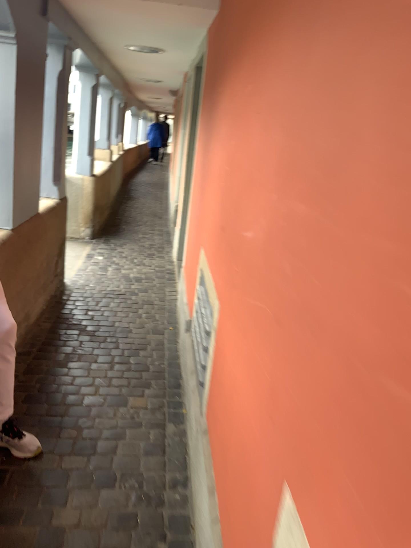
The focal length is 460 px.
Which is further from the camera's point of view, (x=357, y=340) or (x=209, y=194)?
(x=209, y=194)

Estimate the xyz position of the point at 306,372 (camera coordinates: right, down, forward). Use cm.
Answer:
(16, 16, 70)

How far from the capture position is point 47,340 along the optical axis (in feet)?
9.43

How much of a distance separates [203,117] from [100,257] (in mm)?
2437

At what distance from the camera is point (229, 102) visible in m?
1.78

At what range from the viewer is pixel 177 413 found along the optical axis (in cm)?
225

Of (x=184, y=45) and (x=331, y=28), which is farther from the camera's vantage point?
(x=184, y=45)

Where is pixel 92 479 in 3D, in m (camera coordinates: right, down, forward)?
(-0.43, 0.82, 1.77)

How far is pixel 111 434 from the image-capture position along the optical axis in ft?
6.70

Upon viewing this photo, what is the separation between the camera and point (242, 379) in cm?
116

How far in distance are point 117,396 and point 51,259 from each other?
1.42 metres

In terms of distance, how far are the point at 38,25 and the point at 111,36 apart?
1.52 m

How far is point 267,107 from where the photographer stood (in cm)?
113

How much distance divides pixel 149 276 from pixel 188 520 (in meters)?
2.79

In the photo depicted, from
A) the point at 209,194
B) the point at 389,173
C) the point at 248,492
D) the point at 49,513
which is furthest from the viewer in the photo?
the point at 209,194

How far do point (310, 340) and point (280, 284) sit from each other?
0.20 meters

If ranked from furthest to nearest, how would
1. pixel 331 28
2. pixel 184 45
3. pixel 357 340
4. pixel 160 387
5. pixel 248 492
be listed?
pixel 184 45, pixel 160 387, pixel 248 492, pixel 331 28, pixel 357 340

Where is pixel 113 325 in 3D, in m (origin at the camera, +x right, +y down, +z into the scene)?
(-0.64, 0.40, 3.19)

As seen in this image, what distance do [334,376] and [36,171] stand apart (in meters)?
2.31

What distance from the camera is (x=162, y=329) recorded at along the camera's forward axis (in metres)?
3.19

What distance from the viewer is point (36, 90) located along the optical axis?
95.2 inches

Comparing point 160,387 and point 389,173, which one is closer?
point 389,173

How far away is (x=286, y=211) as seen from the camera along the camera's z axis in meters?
0.88
